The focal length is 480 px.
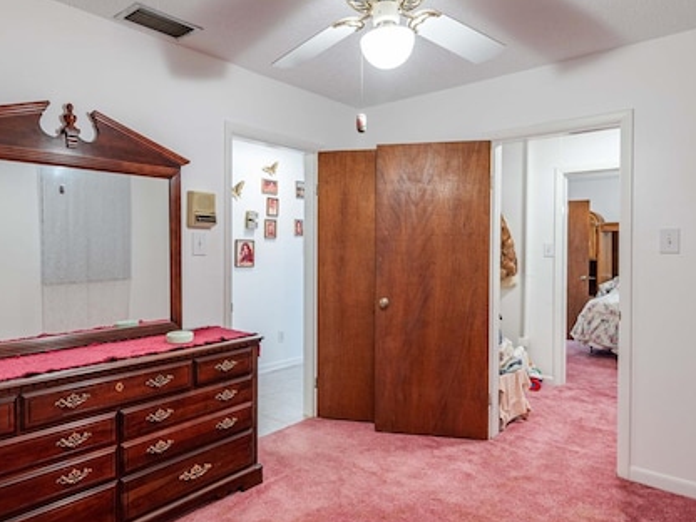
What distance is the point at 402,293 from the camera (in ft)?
11.0

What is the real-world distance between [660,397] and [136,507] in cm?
271

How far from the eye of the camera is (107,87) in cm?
246

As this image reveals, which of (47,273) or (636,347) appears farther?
(636,347)

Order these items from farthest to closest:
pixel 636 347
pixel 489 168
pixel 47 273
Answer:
pixel 489 168
pixel 636 347
pixel 47 273

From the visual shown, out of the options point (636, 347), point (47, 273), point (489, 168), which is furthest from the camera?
point (489, 168)

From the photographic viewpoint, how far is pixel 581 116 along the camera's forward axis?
2848 millimetres

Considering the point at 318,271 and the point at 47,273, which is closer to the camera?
the point at 47,273

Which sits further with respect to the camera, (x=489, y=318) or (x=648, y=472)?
(x=489, y=318)

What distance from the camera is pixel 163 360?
223cm

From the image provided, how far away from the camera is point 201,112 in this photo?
9.41ft

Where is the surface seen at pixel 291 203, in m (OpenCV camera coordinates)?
(-0.61, -0.64, 5.23)

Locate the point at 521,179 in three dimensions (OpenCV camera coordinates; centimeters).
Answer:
(177, -83, 483)

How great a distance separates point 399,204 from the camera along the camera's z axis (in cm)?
336

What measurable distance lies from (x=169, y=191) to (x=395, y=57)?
164 cm

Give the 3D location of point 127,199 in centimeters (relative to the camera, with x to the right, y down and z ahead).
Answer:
(-115, -32, 252)

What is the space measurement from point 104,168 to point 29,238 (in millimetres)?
485

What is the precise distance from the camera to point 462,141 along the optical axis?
10.8ft

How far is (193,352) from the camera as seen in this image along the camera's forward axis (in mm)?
2340

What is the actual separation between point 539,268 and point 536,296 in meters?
0.29

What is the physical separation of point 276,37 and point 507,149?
306 cm

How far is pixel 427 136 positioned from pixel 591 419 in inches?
98.6

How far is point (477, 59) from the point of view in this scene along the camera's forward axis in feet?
6.48
